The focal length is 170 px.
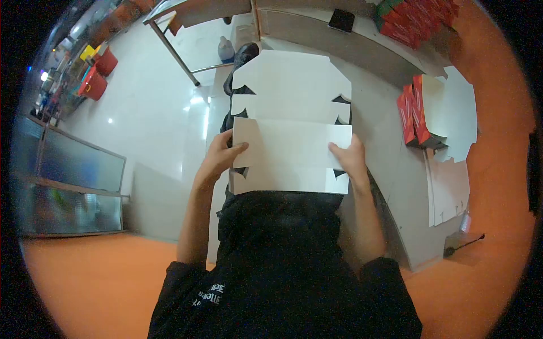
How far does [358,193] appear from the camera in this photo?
333 millimetres

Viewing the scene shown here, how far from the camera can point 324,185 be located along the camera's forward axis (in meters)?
0.417

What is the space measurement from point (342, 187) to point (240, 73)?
37.2 centimetres

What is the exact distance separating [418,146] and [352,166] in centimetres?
37.8

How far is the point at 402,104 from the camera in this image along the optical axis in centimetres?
44.6

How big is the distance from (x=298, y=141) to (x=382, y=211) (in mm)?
314

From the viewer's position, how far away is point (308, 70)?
14.58 inches

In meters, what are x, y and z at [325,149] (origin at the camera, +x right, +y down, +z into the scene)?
(0.120, -0.055, 0.408)

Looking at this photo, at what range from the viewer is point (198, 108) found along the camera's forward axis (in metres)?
1.175

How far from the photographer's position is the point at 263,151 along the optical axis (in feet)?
1.282

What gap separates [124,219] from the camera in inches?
40.11

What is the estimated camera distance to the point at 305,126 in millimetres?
401

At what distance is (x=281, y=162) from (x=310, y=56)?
0.935 feet

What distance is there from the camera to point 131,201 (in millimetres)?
1140

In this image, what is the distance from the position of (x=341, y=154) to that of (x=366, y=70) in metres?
0.412

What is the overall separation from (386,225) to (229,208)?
435 millimetres

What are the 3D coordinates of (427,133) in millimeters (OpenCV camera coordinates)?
(430, -111, 340)

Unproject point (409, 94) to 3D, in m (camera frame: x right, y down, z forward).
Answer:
(0.428, -0.250, 0.390)
